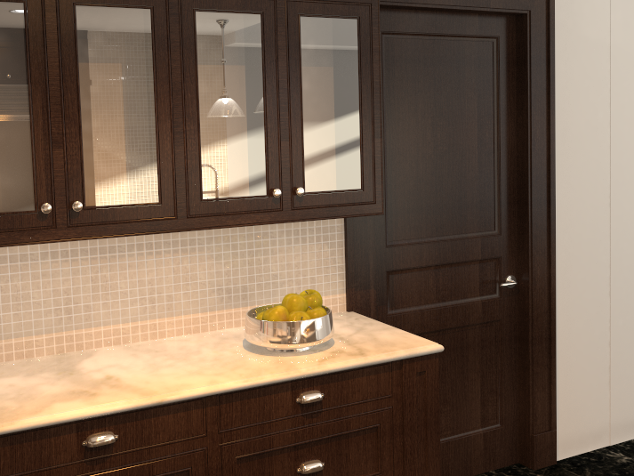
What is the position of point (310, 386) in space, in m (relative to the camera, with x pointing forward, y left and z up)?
(2.56, 0.02, -0.48)

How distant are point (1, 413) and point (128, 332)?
72 centimetres

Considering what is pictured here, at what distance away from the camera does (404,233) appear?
3.52 metres

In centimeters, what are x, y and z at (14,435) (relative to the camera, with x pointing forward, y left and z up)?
(215, 81, -53)

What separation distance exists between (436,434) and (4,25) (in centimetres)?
196

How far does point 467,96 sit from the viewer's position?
11.8 ft

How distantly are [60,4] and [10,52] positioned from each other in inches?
8.3

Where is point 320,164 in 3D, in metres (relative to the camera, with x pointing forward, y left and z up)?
(2.84, -0.01, 0.27)

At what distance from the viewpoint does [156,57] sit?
252 cm

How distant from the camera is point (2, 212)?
2.36m

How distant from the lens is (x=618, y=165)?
13.0ft

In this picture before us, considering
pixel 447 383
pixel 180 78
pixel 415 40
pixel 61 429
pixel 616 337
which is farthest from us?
pixel 616 337

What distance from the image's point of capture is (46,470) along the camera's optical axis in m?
2.20

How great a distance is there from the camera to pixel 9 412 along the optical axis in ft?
7.21

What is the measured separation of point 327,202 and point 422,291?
93 centimetres

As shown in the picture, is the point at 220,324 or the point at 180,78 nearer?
the point at 180,78

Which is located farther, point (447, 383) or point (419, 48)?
point (447, 383)

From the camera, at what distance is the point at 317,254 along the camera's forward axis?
321 centimetres

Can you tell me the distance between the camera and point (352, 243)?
3.26 meters

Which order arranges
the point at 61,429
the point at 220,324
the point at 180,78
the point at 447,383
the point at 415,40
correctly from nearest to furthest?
the point at 61,429, the point at 180,78, the point at 220,324, the point at 415,40, the point at 447,383

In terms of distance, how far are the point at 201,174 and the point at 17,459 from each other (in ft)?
3.37

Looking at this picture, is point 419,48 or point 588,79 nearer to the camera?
point 419,48

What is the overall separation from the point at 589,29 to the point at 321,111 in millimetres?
1732
